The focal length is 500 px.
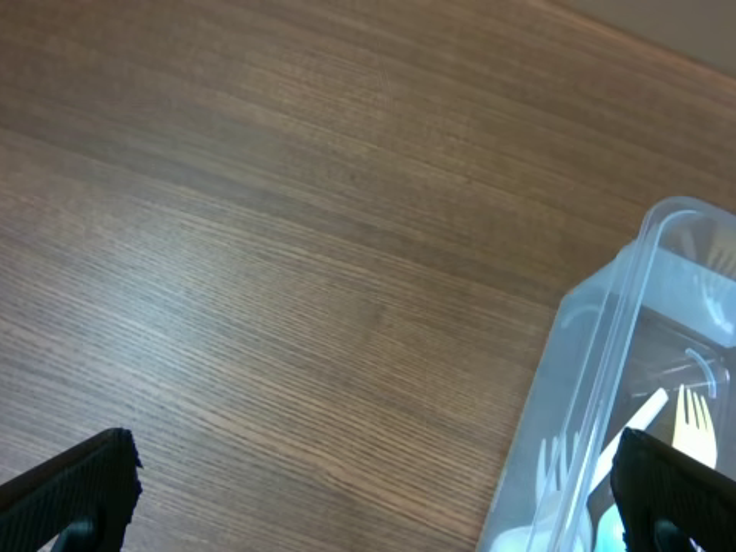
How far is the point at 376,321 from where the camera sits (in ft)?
0.941

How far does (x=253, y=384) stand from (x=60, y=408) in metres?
0.097

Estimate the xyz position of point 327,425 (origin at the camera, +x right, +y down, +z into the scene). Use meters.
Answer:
(-0.022, 0.080, 0.265)

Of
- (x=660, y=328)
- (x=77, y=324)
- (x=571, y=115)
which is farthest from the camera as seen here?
(x=571, y=115)

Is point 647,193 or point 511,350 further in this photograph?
point 647,193

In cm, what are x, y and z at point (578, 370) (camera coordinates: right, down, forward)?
(9.1, 4.1, 21.2)

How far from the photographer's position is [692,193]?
1.112 feet

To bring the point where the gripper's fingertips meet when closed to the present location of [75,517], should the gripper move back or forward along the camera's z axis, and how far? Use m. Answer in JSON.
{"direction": "back", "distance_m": 0.017}

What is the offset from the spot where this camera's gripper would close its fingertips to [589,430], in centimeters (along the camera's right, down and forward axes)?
(8.2, 2.4, 8.8)

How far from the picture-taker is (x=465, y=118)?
0.340 meters

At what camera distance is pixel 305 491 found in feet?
0.832

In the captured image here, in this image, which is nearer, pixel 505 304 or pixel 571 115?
pixel 505 304

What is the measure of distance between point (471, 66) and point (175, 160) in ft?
0.700

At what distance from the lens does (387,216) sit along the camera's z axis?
309mm

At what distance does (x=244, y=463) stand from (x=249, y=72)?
0.806 ft

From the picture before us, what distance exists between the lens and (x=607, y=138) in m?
0.347

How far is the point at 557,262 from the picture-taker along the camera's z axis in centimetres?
31.1

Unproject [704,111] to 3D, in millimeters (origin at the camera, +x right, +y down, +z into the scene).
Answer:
(252, -124, 365)

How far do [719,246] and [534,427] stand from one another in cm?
12.9

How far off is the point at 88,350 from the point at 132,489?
0.200 m

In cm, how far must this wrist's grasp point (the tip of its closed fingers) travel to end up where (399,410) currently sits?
18.1

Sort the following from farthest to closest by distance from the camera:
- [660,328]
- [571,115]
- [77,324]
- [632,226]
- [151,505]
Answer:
[571,115] > [632,226] > [660,328] > [77,324] > [151,505]

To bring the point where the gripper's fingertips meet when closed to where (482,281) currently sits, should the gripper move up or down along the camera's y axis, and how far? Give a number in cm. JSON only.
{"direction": "up", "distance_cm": 3.1}

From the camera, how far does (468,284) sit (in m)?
0.300

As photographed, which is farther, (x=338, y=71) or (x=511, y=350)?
(x=338, y=71)

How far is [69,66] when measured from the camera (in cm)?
32.2

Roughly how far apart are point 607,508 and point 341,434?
14.9 cm
